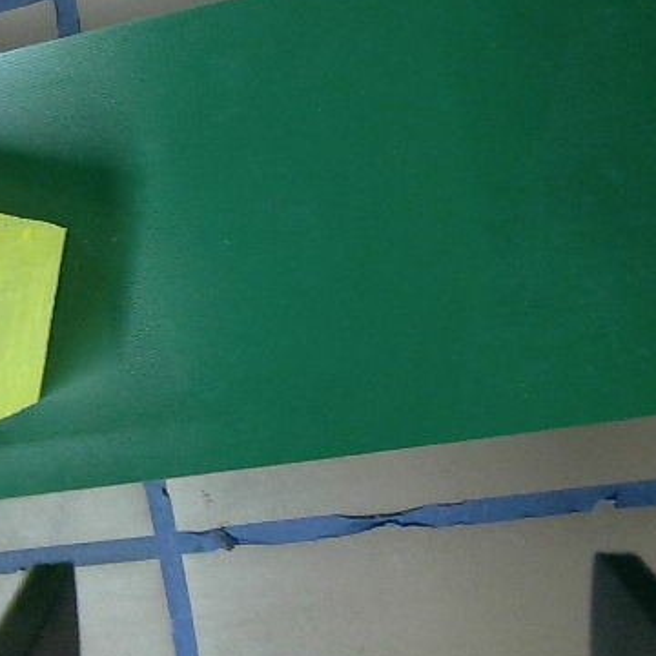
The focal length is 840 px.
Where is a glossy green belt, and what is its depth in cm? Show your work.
Pixel: (500, 184)
Edge pixels: (235, 1), (297, 460)
Size in pixels = √((297 − 235)² + (460 − 1)²) = 463 px
Actual size ≈ 14.8 cm
Depth = focal length × actual size / size in pixels = 840 × 14.8 / 463 = 26.9 cm
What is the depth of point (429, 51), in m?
0.258
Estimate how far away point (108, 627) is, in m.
0.370
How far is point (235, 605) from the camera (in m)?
0.358
